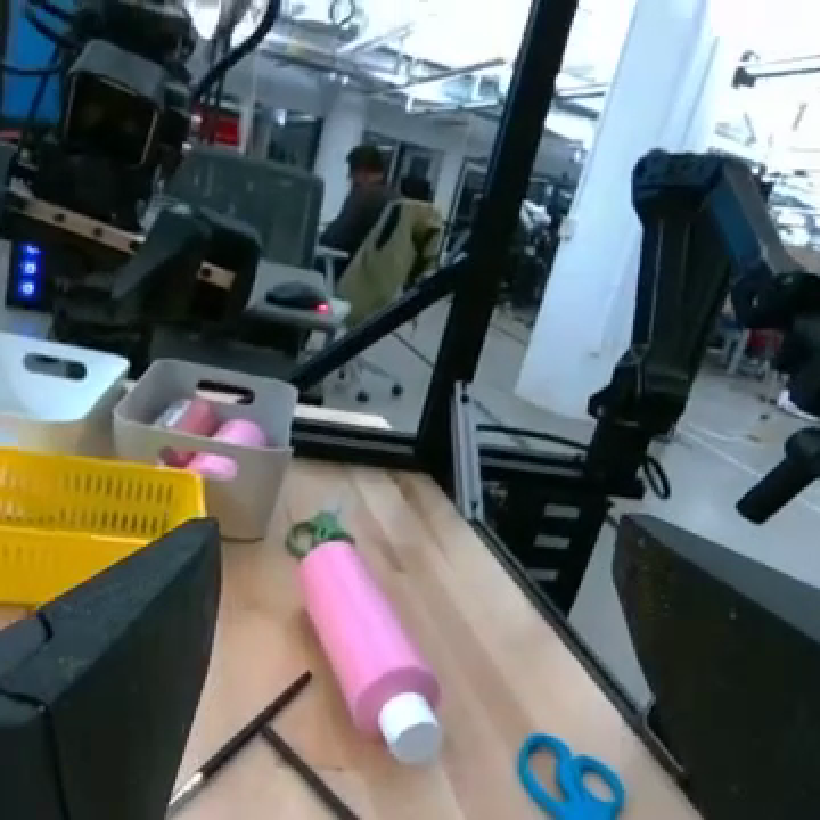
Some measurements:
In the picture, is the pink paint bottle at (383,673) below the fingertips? yes
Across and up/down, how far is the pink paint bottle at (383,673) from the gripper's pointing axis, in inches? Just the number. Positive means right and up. 0.2, -7.6
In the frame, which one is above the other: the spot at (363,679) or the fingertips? the fingertips
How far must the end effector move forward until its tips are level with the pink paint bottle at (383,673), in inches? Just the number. 8.3
